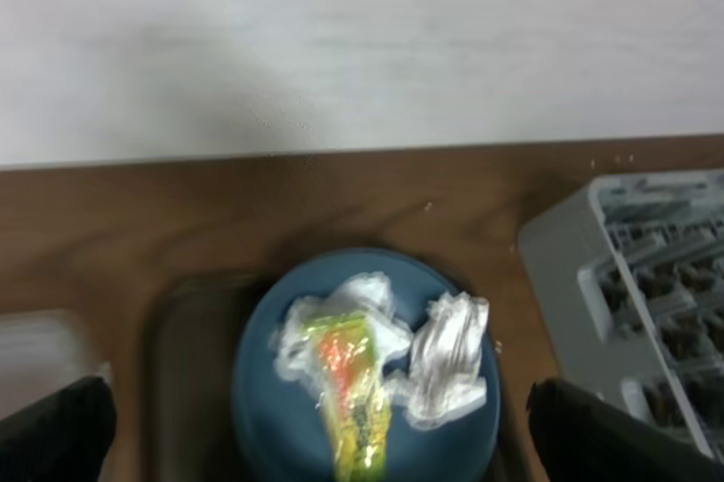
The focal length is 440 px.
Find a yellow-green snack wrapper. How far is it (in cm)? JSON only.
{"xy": [355, 400], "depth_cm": 33.8}
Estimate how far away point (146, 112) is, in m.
0.366
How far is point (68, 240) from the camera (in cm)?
38.3
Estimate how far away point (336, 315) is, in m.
0.351
